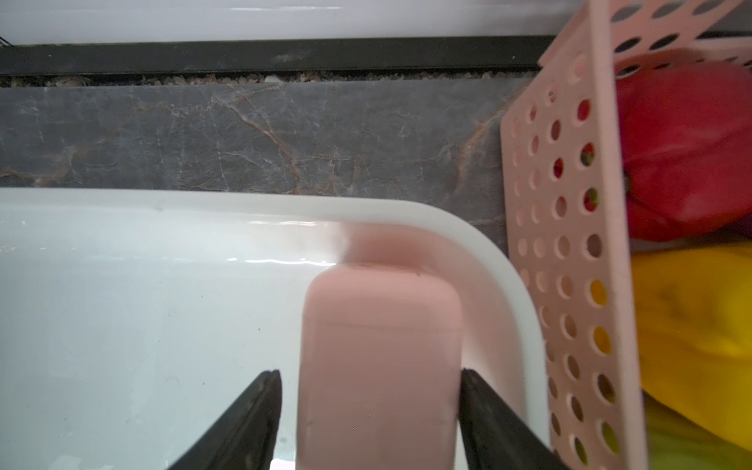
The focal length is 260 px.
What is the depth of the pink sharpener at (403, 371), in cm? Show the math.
Physical size ≈ 5.0 cm
Endpoints: (300, 365), (460, 375)
Size in pixels = √((460 − 300)² + (375 − 365)²) = 160 px
Distance = focal length × physical size / size in pixels = 260 × 5.0 / 160 = 8.1 cm
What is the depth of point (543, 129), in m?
0.115
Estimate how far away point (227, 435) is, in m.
0.065
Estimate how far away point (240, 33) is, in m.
0.187
